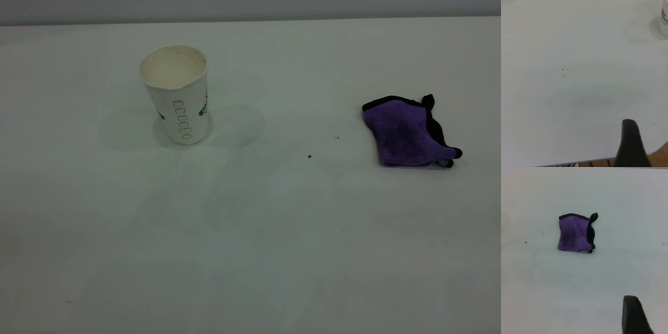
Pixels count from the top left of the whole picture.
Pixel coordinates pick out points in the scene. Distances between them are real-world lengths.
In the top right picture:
Prompt: How distant is the point at <583, 162> from the point at <542, 94>? Use a full sentence.
Response: The vector from the point at <542, 94> to the point at <583, 162> has a length of 19.0 centimetres.

Prompt: What's the distance to the point at <647, 108> from the camera position? Use a full sentence.
Response: Relative to the camera, the point at <647, 108> sits at a depth of 49.3 centimetres.

Prompt: Which is nearer to the camera, would you say: the point at <573, 34> or the point at <583, 162>? Use a full sentence.
Response: Between the point at <573, 34> and the point at <583, 162>, the one more in the foreground is the point at <583, 162>.

